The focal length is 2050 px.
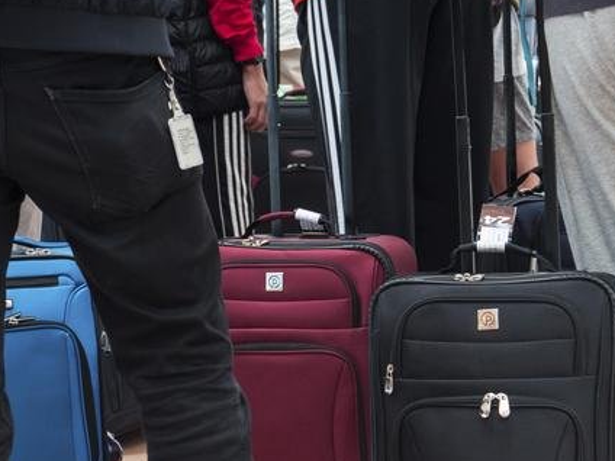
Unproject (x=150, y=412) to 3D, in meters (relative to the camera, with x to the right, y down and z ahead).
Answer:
(-0.18, 0.21, 2.38)

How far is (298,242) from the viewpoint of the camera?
3.25 m

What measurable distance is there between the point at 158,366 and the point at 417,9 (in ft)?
4.15

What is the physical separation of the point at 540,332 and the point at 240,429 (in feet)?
1.47

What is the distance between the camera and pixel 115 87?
2.27m

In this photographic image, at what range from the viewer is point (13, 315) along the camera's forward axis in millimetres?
3229

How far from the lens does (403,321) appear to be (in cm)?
269

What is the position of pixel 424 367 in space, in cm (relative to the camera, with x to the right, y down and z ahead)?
(15, 18, 267)

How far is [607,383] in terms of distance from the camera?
2.61m

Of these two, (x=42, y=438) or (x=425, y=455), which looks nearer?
(x=425, y=455)

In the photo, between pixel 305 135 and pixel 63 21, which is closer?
pixel 63 21

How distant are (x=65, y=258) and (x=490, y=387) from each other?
0.95 meters

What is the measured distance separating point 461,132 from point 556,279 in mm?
788

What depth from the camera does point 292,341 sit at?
124 inches

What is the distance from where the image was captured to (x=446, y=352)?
2658 mm

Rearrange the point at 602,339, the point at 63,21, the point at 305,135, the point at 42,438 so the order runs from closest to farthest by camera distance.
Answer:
the point at 63,21, the point at 602,339, the point at 42,438, the point at 305,135

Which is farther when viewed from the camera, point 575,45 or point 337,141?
point 337,141

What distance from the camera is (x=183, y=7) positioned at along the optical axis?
12.7 feet

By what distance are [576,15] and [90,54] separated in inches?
31.6

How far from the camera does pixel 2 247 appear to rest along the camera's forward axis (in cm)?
231

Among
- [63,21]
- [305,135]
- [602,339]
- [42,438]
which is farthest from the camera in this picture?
[305,135]

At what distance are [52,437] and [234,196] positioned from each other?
1145 millimetres

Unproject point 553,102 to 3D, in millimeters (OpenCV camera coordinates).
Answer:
(340, -177, 2840)
